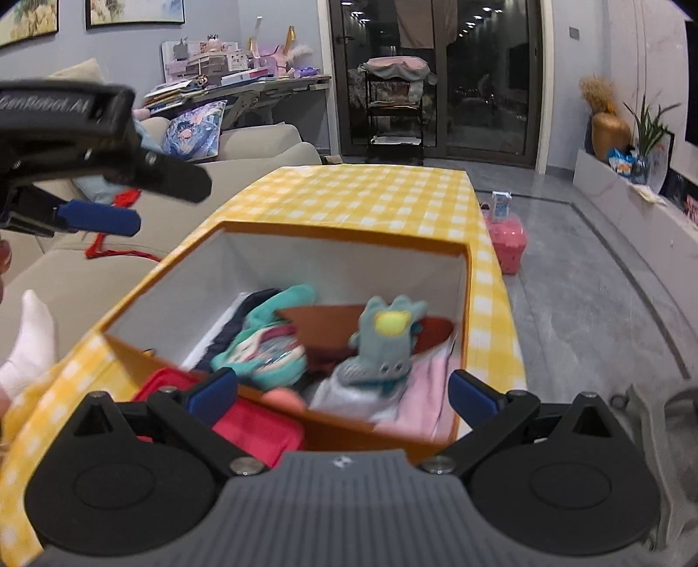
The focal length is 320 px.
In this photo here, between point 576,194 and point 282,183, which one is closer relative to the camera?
point 282,183

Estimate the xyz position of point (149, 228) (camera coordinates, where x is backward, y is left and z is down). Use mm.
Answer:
(-691, 475, -161)

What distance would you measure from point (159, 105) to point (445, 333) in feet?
5.76

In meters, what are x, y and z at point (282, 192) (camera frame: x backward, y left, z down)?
(-0.758, 0.146, -0.245)

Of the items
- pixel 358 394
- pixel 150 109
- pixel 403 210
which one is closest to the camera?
pixel 358 394

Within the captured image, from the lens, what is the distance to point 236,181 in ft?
2.97

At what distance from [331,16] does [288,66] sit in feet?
1.80

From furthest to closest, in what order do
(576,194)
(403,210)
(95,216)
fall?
(576,194), (403,210), (95,216)

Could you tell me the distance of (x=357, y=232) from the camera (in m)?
0.33

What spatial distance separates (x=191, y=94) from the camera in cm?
129.2

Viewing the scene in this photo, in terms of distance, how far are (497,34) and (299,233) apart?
2643 mm

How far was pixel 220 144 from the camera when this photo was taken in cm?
124.8

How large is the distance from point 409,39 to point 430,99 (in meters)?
0.53

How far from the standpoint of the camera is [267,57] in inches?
74.54

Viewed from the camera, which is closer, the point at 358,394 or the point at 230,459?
the point at 230,459

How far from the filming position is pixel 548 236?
1331 millimetres

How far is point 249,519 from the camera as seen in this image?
4.0 centimetres

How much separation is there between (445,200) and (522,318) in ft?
1.67

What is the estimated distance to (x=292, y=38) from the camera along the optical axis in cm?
191.0

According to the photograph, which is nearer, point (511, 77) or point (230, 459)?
point (230, 459)

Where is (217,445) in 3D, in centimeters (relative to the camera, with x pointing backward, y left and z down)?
(-6.2, 2.7, 3.3)

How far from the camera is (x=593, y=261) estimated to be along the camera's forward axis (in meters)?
1.14

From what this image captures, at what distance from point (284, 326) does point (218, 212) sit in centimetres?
49.9
